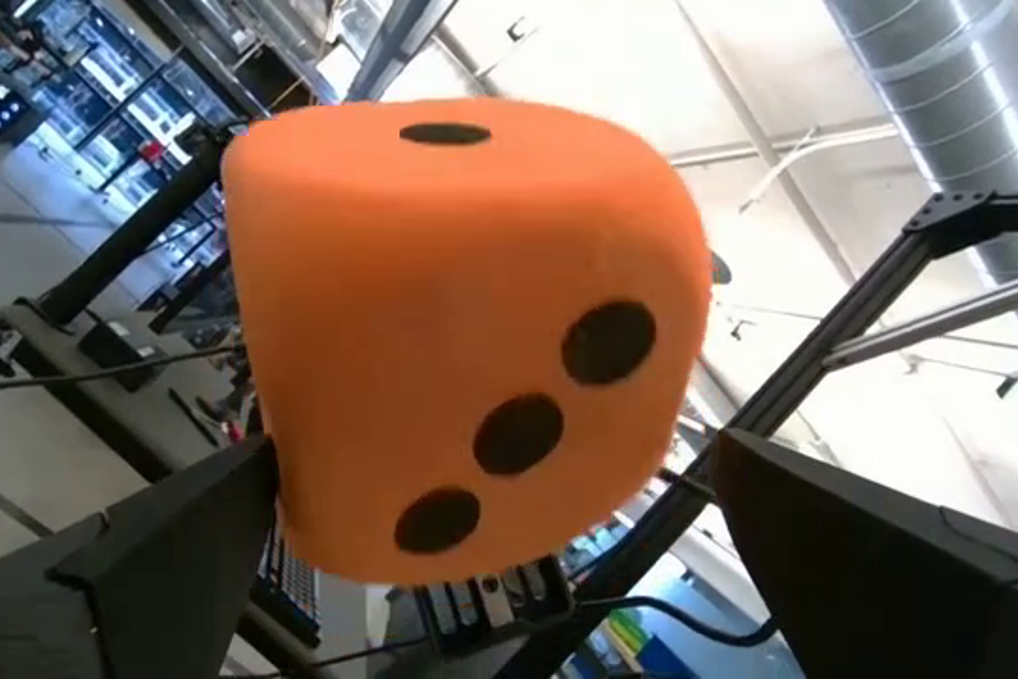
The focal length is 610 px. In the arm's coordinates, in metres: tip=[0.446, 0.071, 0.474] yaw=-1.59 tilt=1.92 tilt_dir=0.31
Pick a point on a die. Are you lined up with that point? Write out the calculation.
Die: at (468, 323)
Spot straight below the gripper: (434, 517)
Error right in the image ≈ -0.017 m, after correcting for the viewing angle (in raw pixels, the point is right of the landing spot)
Error up in the image ≈ -0.024 m, after correcting for the viewing angle (in raw pixels, the point is above the landing spot)
Image right, in the arm's axes = (cos(yaw), sin(yaw)) = (cos(-1.59), sin(-1.59)) = (-0.019, -1.000)
Image up, in the arm's axes = (-sin(yaw), cos(yaw)) = (1.000, -0.019)
Move = error right · image right + error up · image up = -0.017 · (-0.019, -1.000) + (-0.024) · (1.000, -0.019) = (-0.024, 0.017) m
Target = tip + move = (0.446, 0.071) + (-0.024, 0.017) = (0.422, 0.088) m
Length of the move = √((-0.024)² + 0.017²) = 0.029 m
Lined up (within 0.02 m)? 0.029 ≥ 0.02, so no
